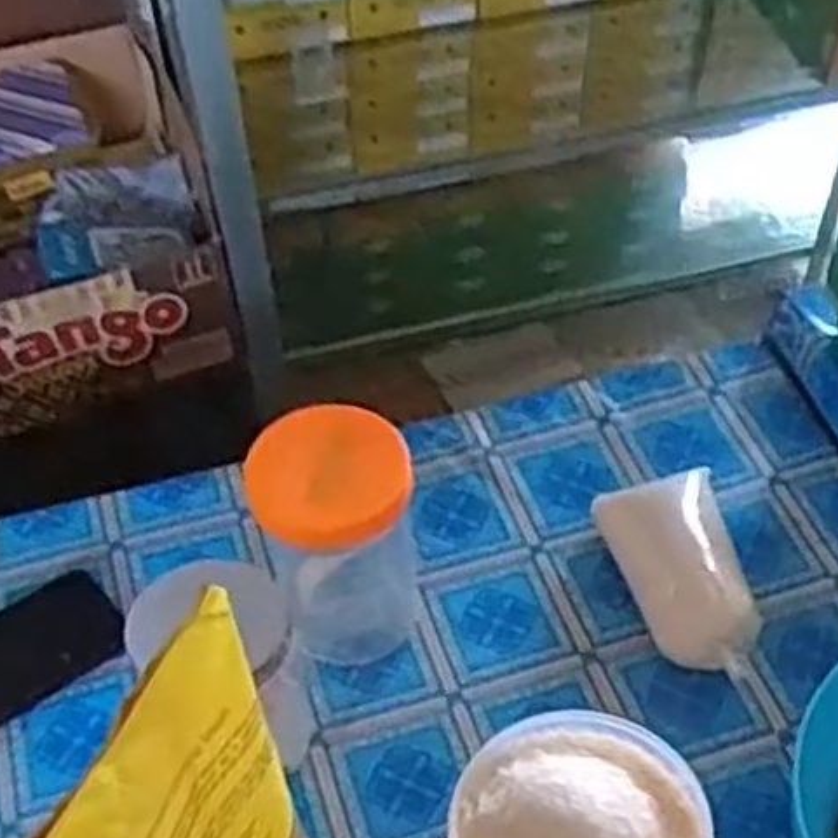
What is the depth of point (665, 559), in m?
0.777
